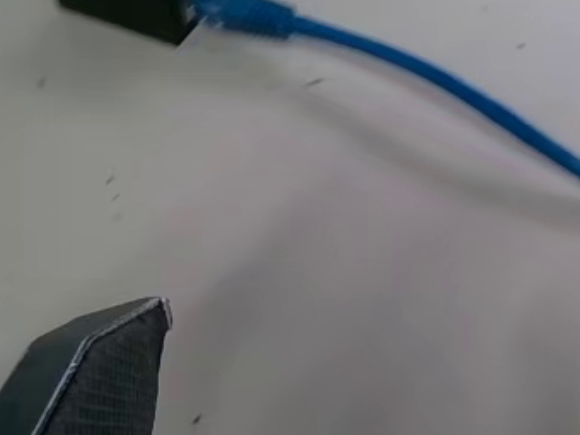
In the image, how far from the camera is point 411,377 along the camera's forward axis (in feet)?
0.42

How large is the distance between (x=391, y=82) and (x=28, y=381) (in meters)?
0.13

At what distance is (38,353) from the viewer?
78 mm

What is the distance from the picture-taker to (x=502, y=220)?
0.494ft

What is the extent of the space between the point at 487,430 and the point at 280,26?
0.391 ft

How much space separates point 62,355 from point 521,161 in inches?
4.79

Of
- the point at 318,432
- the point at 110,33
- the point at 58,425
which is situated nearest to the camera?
the point at 58,425

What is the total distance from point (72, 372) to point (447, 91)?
5.14 inches

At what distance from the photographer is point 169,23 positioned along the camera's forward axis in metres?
0.19

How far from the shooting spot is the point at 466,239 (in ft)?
0.49

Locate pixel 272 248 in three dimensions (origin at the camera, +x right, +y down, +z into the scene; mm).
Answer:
(-4, 7, 149)

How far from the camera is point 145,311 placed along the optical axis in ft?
0.31

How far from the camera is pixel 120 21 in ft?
0.64

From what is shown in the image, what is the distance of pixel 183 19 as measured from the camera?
0.623 ft

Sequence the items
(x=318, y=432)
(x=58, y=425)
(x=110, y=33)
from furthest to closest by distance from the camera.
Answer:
(x=110, y=33) → (x=318, y=432) → (x=58, y=425)

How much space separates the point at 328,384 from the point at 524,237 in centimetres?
5.7

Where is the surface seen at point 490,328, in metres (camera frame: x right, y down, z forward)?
(0.041, 0.022, 0.133)

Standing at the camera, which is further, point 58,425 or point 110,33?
point 110,33

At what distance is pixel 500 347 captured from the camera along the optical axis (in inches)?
5.10

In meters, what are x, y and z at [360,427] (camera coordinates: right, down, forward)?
(0.013, 0.038, 0.120)

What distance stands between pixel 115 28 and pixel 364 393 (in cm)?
12.8

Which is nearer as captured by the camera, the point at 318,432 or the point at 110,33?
the point at 318,432
